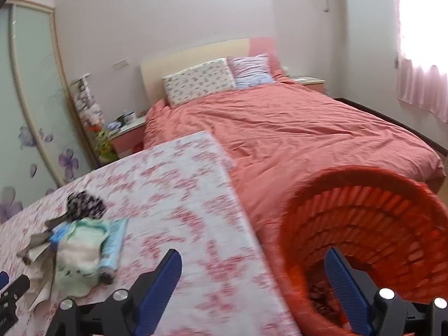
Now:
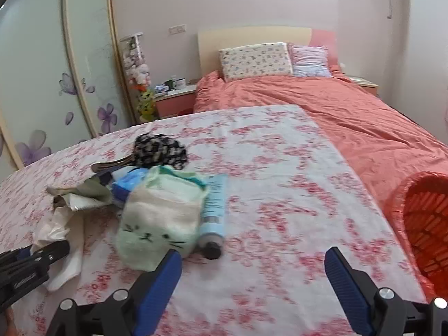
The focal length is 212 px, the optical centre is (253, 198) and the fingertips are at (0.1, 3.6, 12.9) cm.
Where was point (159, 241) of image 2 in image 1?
[75, 275]
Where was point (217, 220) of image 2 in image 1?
[109, 256]
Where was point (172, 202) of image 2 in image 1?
[80, 248]
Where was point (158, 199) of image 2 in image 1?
[72, 247]
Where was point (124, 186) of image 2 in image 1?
[55, 240]
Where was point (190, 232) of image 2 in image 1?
[94, 266]
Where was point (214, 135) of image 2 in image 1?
[128, 180]
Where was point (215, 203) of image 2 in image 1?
[111, 243]
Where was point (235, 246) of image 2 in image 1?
[124, 273]
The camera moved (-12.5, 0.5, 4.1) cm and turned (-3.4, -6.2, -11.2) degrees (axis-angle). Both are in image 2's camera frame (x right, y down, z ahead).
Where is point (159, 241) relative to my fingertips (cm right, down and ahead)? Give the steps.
Match in image 1: (75, 275)
Lens distortion: too large to triangulate
Estimated depth ≈ 15.1 cm
Right of the camera ≈ -7.3 cm
Down from the camera ≈ 3.3 cm
Offset = (right, down, depth) − fingertips = (-7.3, 3.3, 15.1) − (0.1, 3.6, 12.9) = (-7.4, -0.3, 2.2) cm
Between the fingers? no
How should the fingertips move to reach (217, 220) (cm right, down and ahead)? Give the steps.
Match in image 1: (109, 256)
Lens distortion: too large to triangulate
Estimated depth ≈ 17.9 cm
Right of the camera = (x − centre x) × depth ÷ focal length = (217 − 253) × 17.9 ÷ 212 = -3.0 cm
Down from the camera = (y − centre y) × depth ÷ focal length = (220 − 198) × 17.9 ÷ 212 = 1.9 cm
Offset = (right, down, depth) − fingertips = (-3.0, 1.9, 17.9) − (0.1, 3.6, 12.9) = (-3.1, -1.7, 5.0) cm
Between the fingers? no
